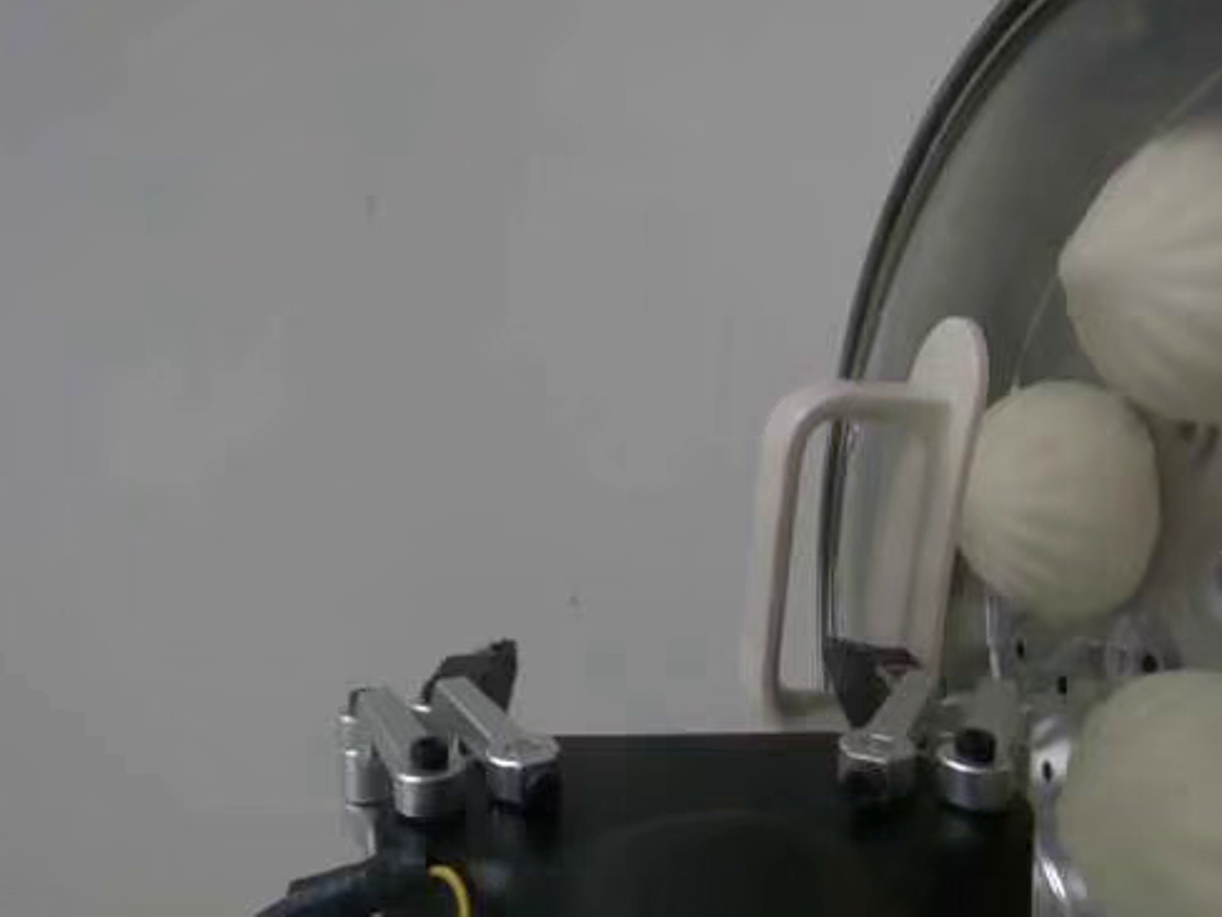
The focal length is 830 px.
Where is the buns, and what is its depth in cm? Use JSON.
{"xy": [1057, 497], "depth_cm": 26.5}
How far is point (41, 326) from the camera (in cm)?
46.9
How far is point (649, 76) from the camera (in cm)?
47.1
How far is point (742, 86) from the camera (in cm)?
47.7
